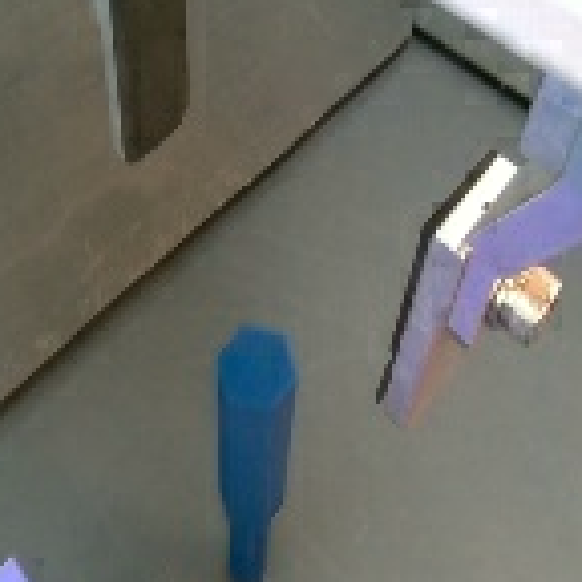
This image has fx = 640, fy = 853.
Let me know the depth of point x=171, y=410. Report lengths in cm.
Roughly 28.3cm.
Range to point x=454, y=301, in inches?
It's about 4.6in away.
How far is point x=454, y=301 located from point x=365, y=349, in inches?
My estimate is 7.6in.
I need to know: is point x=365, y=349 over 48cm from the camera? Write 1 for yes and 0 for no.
0
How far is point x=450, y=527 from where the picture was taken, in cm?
Roughly 26.5cm.
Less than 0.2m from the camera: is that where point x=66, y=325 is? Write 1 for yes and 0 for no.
0
